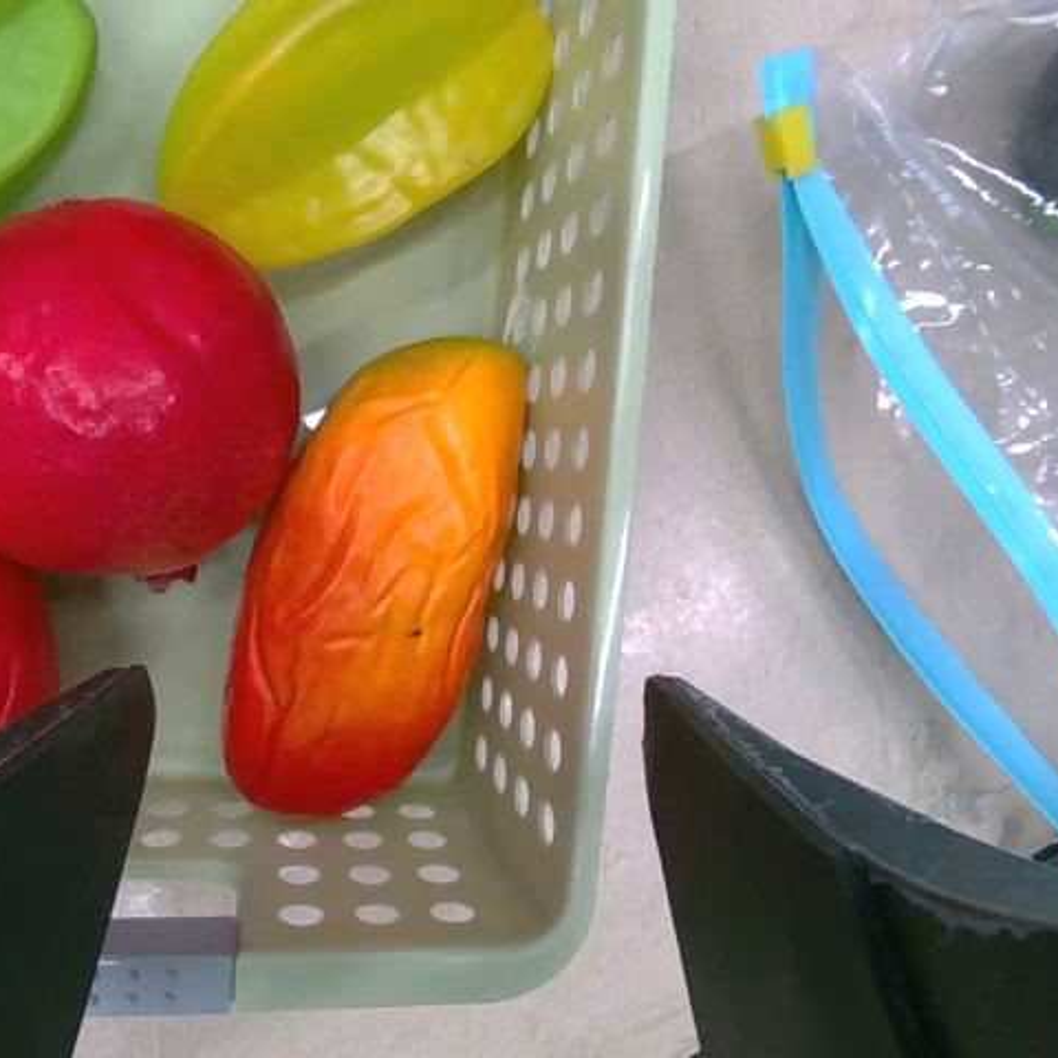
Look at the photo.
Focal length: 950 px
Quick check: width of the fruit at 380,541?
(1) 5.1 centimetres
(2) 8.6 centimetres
(1) 5.1 centimetres

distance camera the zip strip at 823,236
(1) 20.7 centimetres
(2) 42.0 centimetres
(1) 20.7 centimetres

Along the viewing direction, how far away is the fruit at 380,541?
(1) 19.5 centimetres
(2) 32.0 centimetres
(1) 19.5 centimetres

